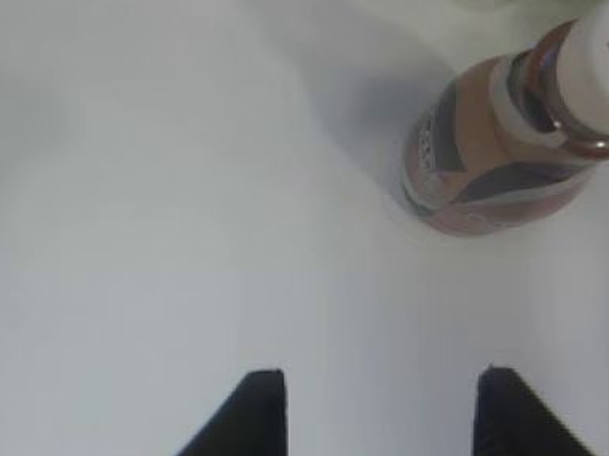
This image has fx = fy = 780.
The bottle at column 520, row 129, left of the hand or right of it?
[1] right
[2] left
[1] right
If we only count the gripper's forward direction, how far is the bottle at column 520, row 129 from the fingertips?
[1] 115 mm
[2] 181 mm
[1] 115 mm
